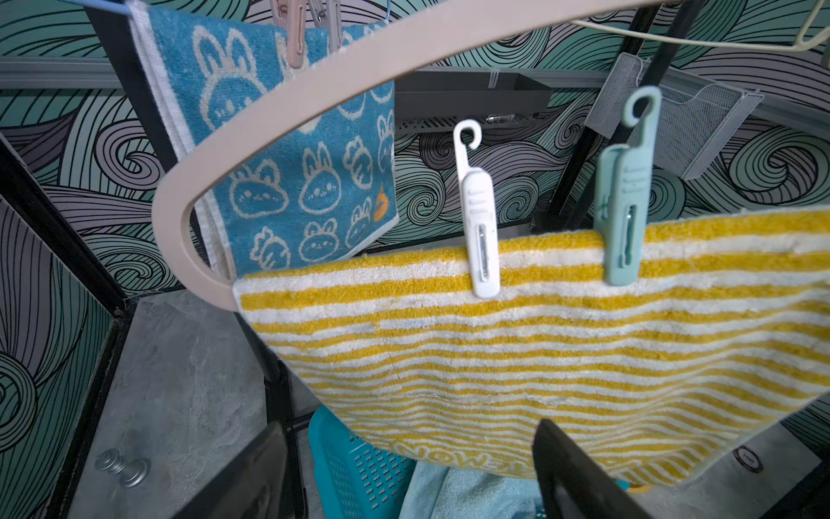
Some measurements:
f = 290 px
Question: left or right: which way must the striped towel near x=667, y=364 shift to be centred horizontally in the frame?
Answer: left

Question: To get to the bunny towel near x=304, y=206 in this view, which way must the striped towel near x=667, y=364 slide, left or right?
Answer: left

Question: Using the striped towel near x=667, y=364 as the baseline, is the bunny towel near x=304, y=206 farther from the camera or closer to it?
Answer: farther

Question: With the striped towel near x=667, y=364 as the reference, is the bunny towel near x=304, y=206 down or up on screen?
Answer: up

